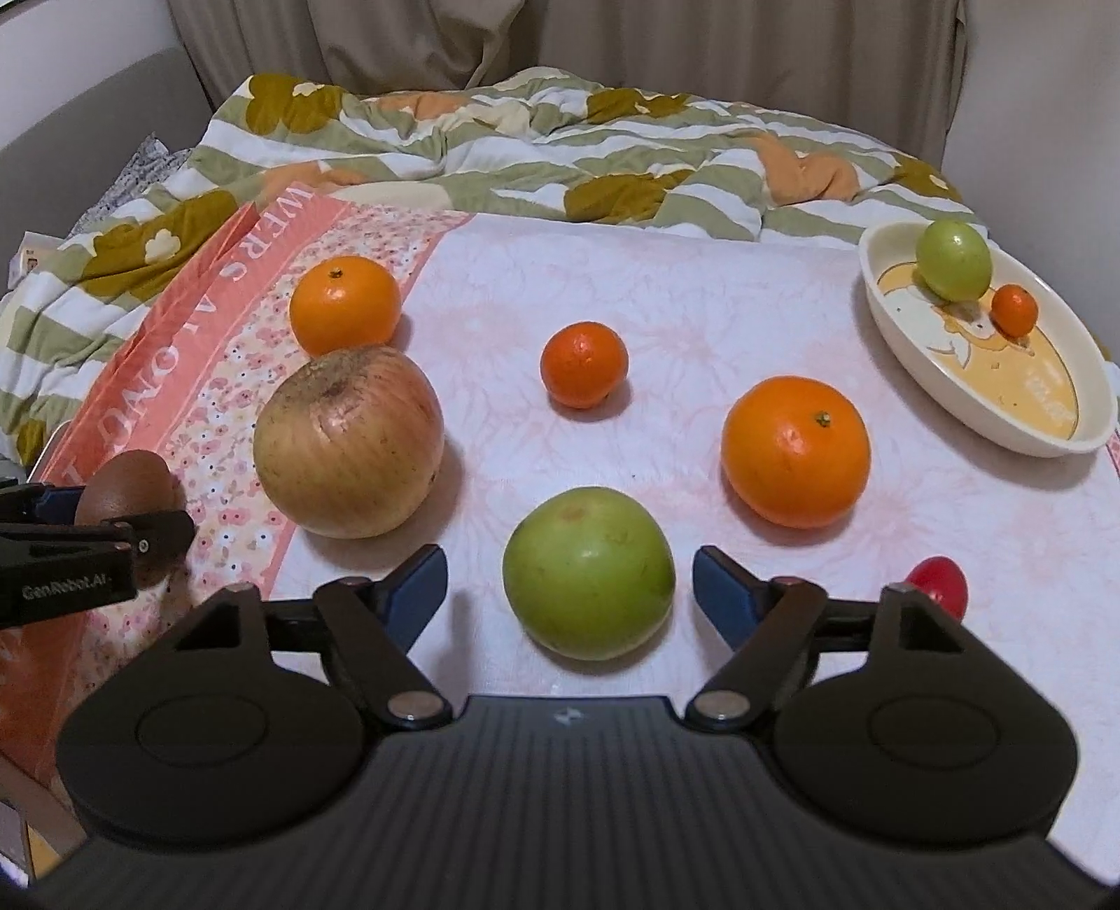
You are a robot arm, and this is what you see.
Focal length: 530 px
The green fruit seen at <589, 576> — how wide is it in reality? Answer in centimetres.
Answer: 5.0 centimeters
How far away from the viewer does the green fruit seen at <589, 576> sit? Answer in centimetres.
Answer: 14.0 centimeters
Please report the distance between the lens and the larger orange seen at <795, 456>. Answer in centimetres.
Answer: 16.6 centimeters
